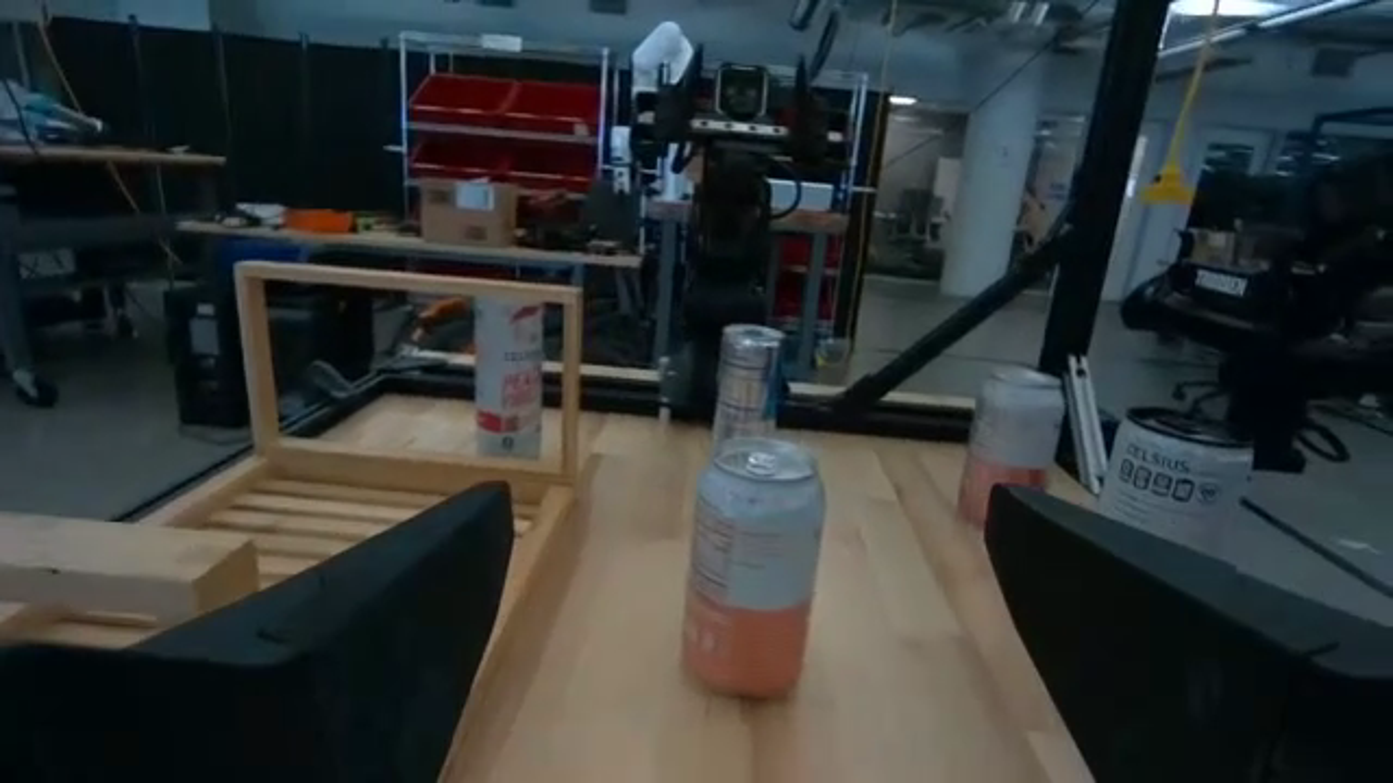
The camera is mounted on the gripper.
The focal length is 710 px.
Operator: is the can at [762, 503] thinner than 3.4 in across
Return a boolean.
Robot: true
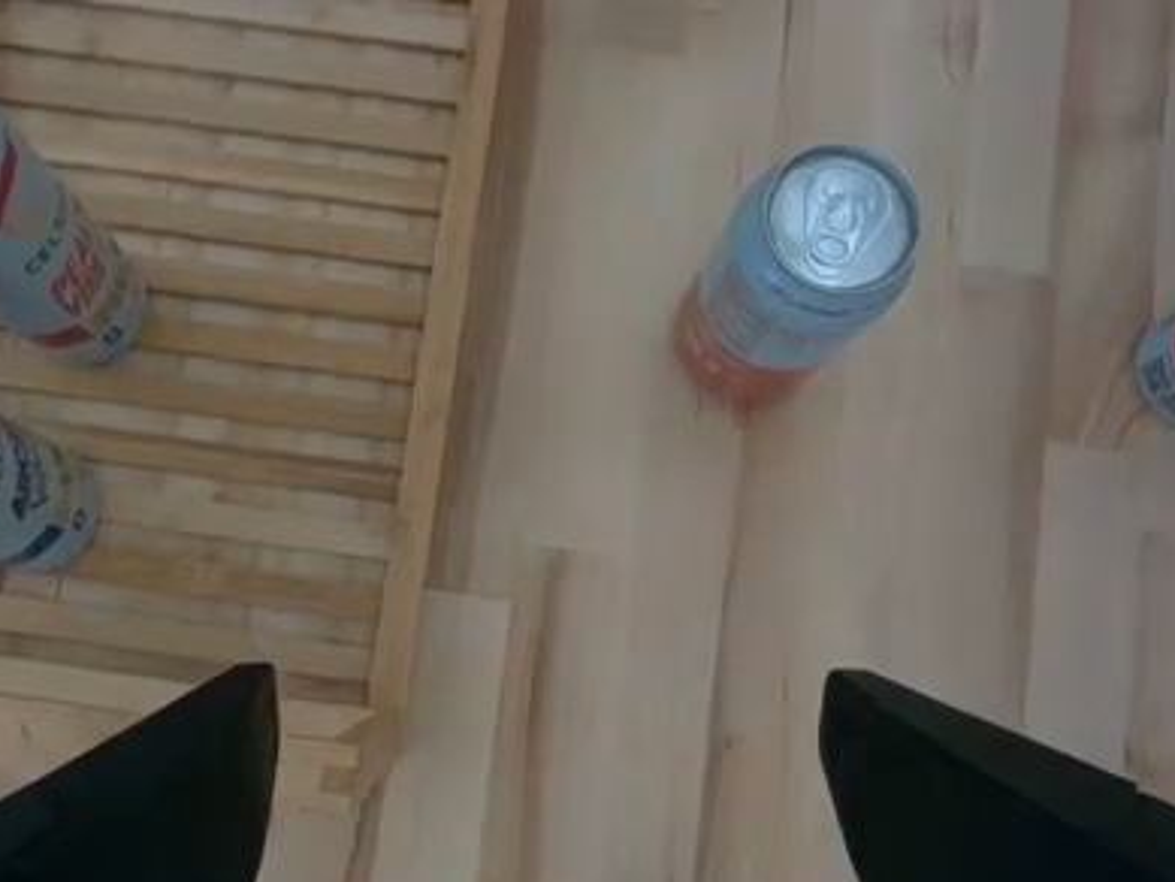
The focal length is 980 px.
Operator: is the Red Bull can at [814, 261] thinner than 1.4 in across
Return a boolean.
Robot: false
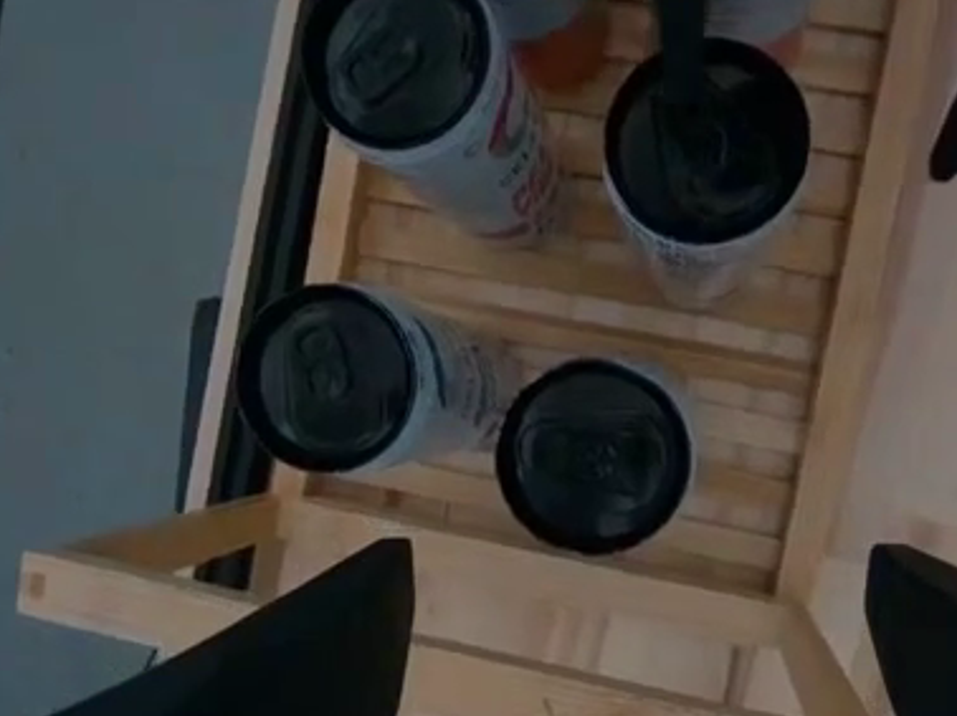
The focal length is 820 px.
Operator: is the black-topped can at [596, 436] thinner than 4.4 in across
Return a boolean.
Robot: true
